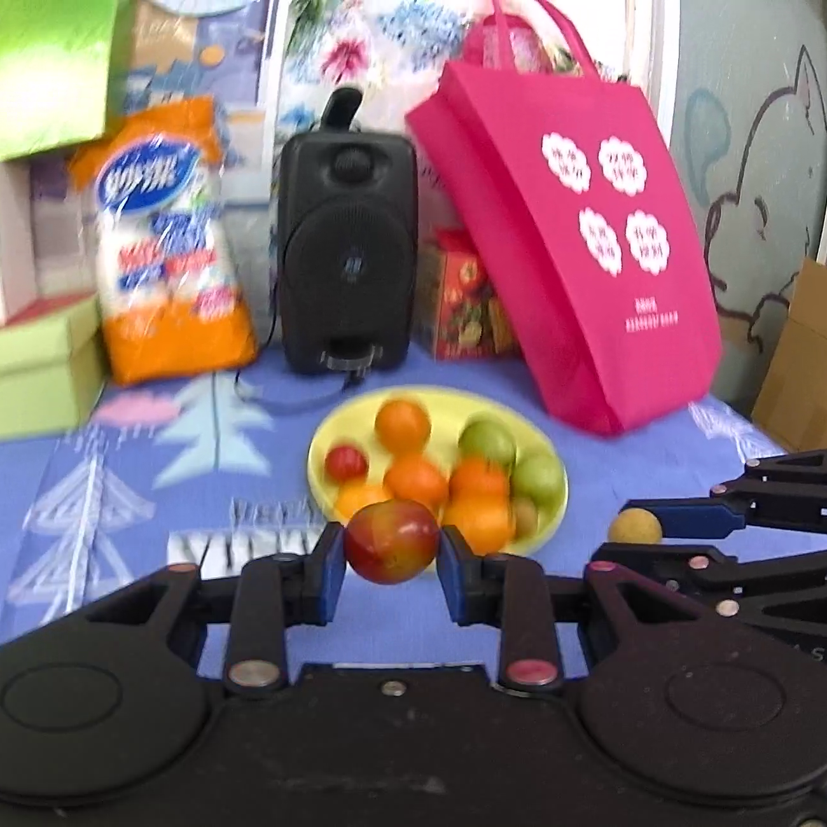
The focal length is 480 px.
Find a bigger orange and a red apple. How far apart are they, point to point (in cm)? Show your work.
Bigger orange: at (403, 420), depth ~ 33.5 cm
Red apple: at (392, 535), depth ~ 13.9 cm
Offset in the image plane ~ 3.5 cm
Depth offset = 33.5 - 13.9 = 19.6 cm
Straight-line distance = sqrt(offset in the image plane**2 + depth offset**2) = sqrt(3.5**2 + 19.6**2) = 19.9 cm
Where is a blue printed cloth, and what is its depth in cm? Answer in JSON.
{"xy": [32, 512], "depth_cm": 25.3}
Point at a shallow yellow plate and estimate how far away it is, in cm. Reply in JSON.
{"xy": [350, 420], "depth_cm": 36.6}
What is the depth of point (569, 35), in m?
0.421
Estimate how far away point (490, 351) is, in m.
0.495
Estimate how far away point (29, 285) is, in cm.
36.6
